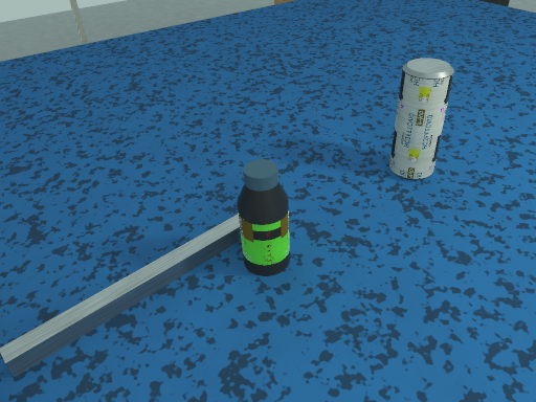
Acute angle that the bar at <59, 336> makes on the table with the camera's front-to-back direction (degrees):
51
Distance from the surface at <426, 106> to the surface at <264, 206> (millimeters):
226
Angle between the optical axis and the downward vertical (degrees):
53
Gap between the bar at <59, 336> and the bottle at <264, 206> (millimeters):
17
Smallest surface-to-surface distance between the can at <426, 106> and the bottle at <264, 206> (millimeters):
184
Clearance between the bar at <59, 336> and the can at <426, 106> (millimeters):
186
